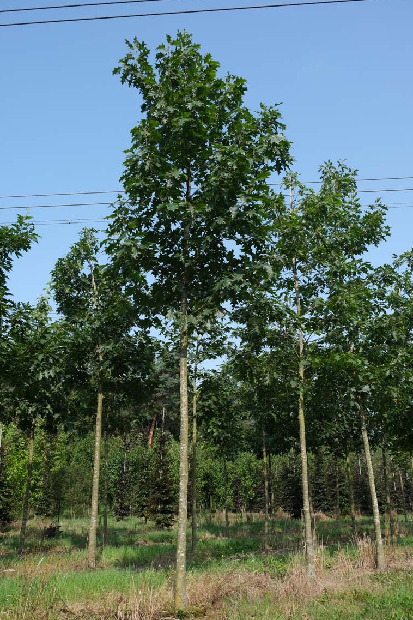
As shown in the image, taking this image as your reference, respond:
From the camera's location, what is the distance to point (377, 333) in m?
11.5

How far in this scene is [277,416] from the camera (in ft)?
52.6

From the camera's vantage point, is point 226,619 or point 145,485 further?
point 145,485

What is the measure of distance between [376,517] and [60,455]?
2190 centimetres

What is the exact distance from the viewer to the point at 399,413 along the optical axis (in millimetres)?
13288

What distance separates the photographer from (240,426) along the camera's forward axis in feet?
64.4

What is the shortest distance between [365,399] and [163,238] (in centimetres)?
662

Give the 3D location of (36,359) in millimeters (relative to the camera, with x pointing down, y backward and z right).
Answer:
(1041, -10091, -3566)

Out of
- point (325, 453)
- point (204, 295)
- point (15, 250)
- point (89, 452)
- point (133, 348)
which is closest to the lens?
point (204, 295)

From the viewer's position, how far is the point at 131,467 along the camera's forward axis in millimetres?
31796

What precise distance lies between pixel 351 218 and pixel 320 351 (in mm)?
3568

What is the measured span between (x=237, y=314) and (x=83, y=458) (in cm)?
3029

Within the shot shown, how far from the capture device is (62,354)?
40.0 feet

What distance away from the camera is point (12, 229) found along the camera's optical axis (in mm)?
9983

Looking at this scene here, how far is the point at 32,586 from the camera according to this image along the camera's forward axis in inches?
275

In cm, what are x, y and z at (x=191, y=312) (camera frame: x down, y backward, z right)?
(5, -840, -26)

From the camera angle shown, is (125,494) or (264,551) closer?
(264,551)

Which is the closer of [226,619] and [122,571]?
[226,619]

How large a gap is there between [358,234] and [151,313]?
591cm

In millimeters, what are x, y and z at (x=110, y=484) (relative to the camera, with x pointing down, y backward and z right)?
(11356, -31296, -6263)

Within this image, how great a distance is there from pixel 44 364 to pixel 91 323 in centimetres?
225

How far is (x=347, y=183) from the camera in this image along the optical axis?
12.1m

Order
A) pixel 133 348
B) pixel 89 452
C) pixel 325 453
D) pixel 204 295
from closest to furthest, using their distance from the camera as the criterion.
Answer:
pixel 204 295 < pixel 133 348 < pixel 325 453 < pixel 89 452
